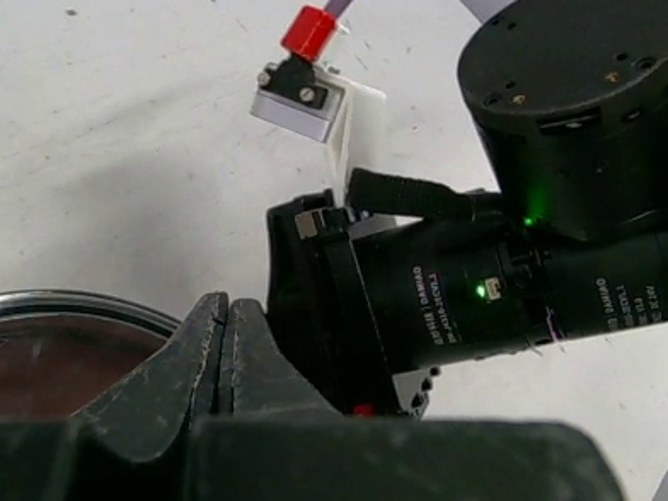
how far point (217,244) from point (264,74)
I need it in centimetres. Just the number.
15.1

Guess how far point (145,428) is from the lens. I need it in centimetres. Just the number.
7.6

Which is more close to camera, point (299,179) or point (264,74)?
point (264,74)

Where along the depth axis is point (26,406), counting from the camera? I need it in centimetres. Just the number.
17.5

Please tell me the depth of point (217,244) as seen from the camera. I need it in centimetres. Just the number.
38.7

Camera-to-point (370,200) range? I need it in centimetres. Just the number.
24.9

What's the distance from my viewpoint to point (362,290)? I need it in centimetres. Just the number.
24.2

